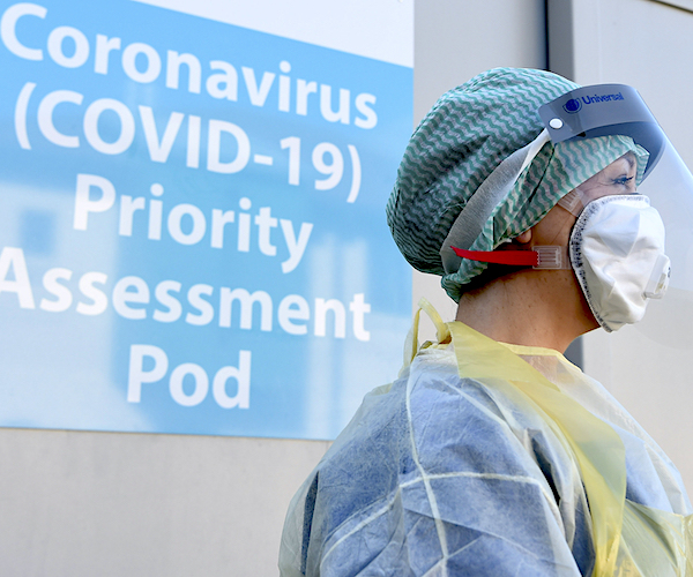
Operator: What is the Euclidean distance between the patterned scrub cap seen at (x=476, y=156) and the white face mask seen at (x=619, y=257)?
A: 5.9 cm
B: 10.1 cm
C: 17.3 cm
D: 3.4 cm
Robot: C
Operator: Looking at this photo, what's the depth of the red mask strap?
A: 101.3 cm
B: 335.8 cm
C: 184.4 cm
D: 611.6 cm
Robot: A
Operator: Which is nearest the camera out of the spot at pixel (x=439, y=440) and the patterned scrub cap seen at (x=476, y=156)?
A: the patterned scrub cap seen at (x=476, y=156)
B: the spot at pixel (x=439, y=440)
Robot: B
